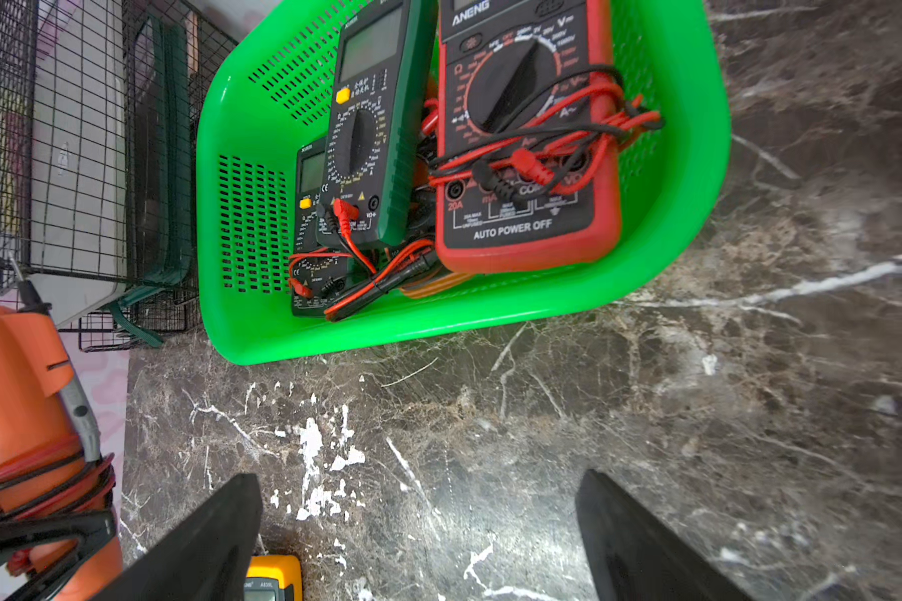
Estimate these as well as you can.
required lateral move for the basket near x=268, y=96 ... left
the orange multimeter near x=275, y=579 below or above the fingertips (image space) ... below
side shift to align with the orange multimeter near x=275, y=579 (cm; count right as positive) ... -14
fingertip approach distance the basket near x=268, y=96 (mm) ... 322
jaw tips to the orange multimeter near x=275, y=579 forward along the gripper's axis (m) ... 0.12
